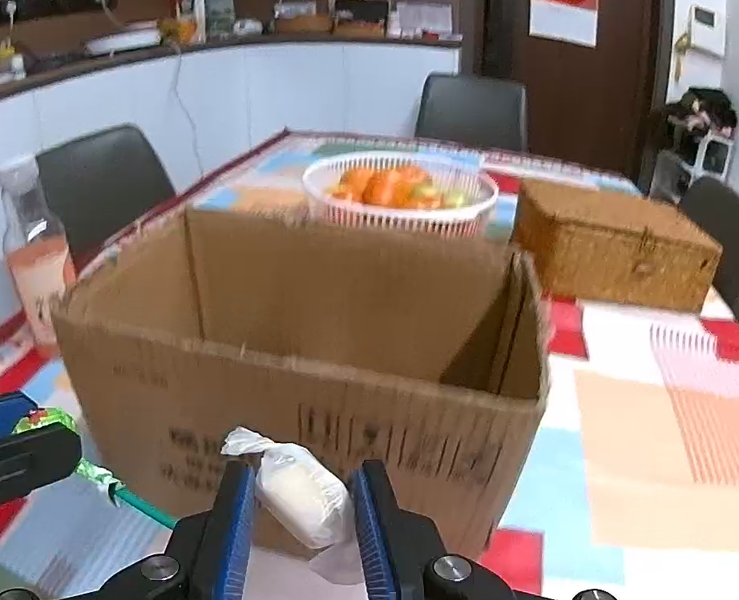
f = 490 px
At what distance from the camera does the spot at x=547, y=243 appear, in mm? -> approximately 526 mm
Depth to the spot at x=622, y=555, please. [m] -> approximately 0.267 m
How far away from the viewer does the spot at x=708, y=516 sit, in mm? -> approximately 287 mm
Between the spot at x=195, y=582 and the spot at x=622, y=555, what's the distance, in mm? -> approximately 308 mm
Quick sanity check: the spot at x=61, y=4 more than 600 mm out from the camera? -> yes
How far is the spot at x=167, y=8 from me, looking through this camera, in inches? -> approximately 74.6 in
